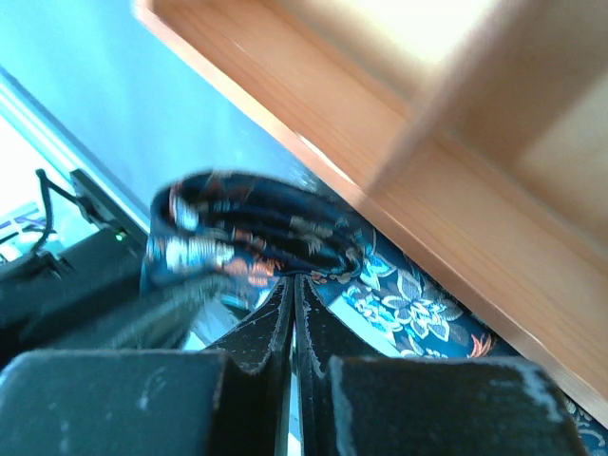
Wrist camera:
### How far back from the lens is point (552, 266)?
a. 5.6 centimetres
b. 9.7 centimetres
b

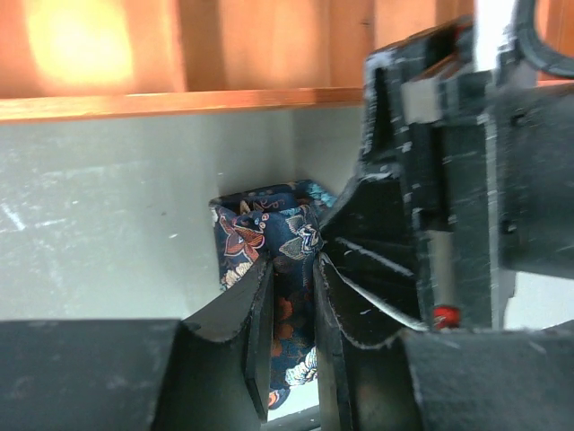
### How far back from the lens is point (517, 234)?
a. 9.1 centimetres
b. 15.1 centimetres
a

